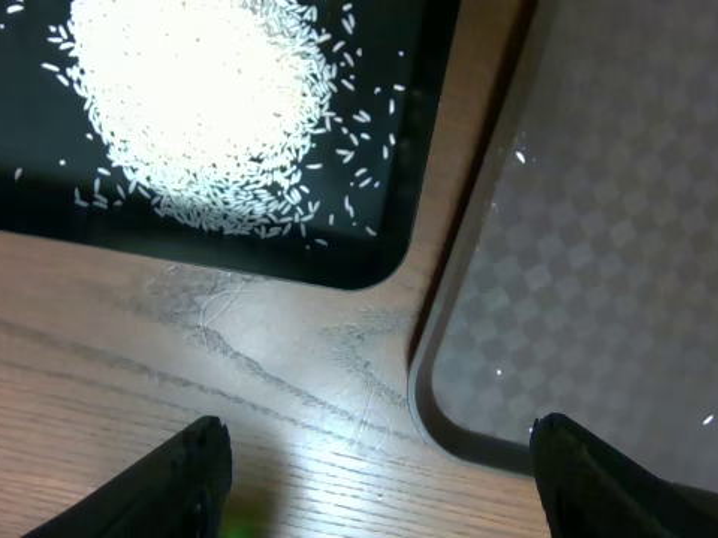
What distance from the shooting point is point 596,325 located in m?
0.258

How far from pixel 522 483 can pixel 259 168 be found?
0.756ft

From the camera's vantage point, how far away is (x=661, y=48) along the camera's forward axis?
0.756 ft

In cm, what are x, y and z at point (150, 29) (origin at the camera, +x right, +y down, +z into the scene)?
(-9.3, -10.7, 21.9)

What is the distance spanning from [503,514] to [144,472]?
0.270 m

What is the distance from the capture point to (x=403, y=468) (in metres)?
0.275

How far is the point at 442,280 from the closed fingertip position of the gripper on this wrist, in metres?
0.157

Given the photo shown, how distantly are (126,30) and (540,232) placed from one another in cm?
21.7

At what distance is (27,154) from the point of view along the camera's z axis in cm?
22.9

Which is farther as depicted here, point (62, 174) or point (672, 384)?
point (672, 384)

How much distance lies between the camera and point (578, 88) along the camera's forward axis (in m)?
0.233

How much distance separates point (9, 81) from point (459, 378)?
0.258 metres

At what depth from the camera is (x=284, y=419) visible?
0.265m

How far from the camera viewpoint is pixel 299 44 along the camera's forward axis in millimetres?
222

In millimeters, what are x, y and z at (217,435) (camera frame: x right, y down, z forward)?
(-27, 32, 95)

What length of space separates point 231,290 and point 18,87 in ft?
0.429

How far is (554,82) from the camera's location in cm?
23.2

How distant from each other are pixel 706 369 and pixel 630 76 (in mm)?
169

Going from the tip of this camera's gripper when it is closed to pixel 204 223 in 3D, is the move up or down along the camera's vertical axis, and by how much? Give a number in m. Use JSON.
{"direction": "up", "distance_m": 0.056}

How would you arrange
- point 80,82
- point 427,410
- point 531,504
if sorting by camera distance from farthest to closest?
1. point 531,504
2. point 427,410
3. point 80,82

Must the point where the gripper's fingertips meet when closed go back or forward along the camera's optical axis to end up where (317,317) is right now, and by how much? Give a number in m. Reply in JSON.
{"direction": "forward", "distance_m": 0.159}

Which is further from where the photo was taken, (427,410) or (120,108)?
(427,410)

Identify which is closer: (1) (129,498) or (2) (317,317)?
(1) (129,498)

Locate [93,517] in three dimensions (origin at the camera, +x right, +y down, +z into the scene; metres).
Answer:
(-0.034, 0.032, 0.062)

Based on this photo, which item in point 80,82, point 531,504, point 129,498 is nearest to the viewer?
point 129,498

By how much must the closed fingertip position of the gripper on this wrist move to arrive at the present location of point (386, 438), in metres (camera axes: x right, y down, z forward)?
(0.013, 0.061, 0.175)

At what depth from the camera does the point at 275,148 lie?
232mm
